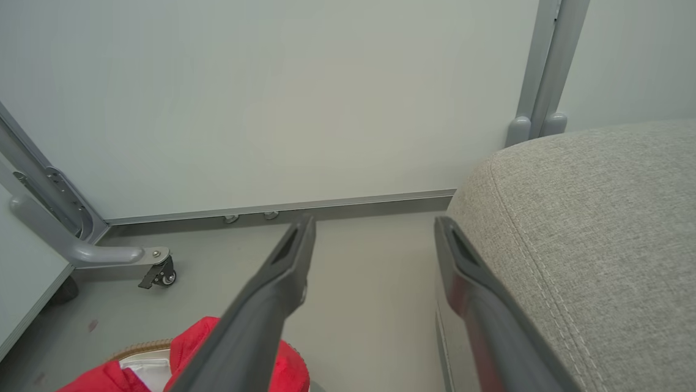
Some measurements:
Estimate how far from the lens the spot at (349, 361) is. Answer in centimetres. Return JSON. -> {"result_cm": 47.5}
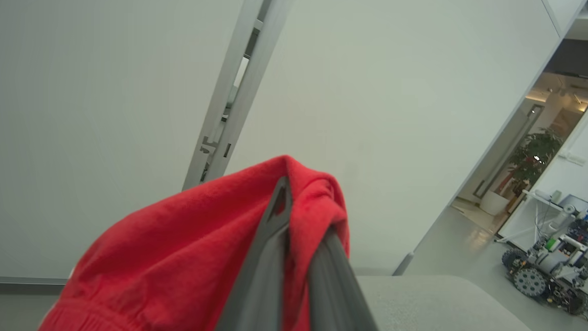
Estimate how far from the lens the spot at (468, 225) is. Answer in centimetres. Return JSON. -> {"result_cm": 297.6}
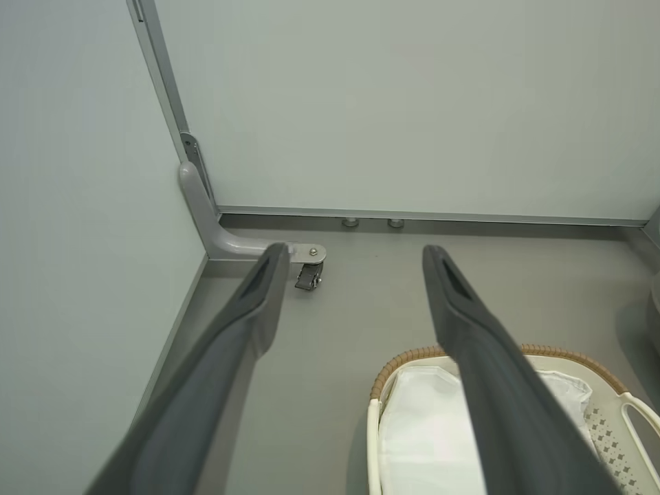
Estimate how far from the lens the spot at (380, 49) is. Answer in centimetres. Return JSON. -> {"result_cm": 47.5}
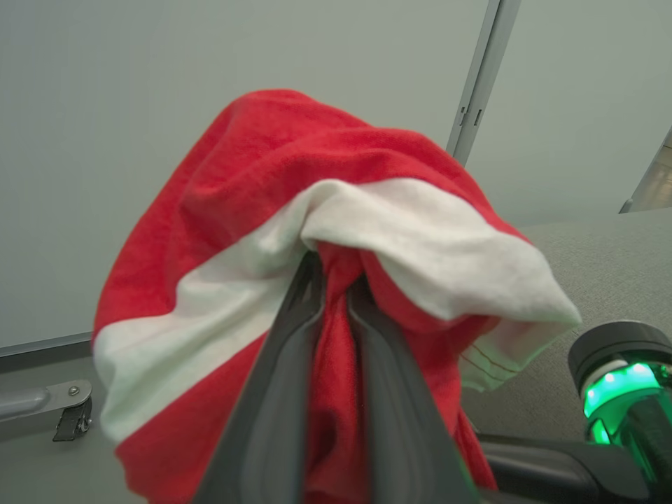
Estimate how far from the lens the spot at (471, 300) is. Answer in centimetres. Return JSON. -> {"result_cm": 8.2}
